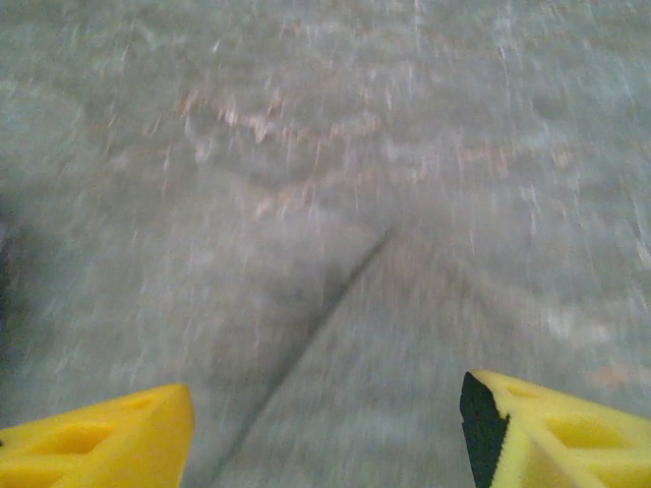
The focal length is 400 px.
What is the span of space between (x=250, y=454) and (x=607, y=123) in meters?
0.199

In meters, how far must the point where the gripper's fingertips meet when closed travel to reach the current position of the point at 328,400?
0.064

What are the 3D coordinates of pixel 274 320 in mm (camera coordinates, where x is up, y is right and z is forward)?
(-29, -18, 155)

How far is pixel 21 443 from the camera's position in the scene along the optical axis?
0.065 metres

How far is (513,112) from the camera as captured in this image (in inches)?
6.58

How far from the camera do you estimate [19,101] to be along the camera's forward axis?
16.0cm

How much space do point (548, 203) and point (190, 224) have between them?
146 mm

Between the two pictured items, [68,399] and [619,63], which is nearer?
[68,399]

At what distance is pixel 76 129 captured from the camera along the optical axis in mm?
160

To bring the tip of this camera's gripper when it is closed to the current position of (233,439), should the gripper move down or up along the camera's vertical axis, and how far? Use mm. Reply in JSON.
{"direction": "down", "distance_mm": 39}

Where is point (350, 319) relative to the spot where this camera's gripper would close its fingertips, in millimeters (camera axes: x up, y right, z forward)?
(6, 10, 63)

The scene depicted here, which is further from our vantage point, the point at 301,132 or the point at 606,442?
the point at 301,132

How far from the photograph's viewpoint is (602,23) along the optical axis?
0.173 metres

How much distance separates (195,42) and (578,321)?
194mm

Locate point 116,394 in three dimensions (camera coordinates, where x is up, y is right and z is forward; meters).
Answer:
(-0.057, -0.077, 0.150)

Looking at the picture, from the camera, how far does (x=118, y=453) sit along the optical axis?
0.063m

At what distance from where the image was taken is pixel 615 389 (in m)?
0.157

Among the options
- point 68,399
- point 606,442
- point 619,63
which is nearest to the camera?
point 606,442

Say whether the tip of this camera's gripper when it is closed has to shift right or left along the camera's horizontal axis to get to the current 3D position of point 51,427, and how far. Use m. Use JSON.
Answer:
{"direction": "left", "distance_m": 0.049}

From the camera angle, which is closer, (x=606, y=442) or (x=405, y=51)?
(x=606, y=442)

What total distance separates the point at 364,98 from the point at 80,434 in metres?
0.147

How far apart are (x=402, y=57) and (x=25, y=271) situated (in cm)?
17.4

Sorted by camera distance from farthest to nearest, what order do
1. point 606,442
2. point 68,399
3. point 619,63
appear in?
point 619,63 > point 68,399 > point 606,442

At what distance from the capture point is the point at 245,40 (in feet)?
0.545

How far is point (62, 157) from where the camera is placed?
0.159m

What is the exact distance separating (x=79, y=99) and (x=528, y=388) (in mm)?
184

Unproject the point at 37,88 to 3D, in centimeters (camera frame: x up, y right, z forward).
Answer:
(6.3, -11.5, 16.1)
